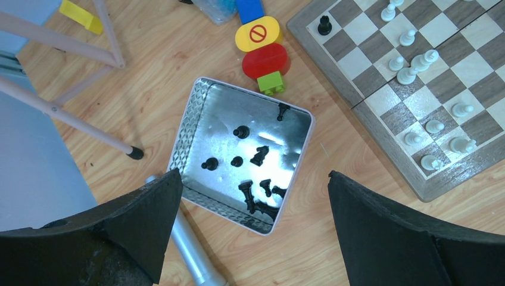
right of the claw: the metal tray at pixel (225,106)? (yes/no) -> no
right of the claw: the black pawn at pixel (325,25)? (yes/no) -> yes
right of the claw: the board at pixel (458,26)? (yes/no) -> yes
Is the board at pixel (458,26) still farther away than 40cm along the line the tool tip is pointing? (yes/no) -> no
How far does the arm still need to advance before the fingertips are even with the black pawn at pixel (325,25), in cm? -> 23.6cm.
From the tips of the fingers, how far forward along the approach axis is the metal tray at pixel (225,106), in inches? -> 8.3in.
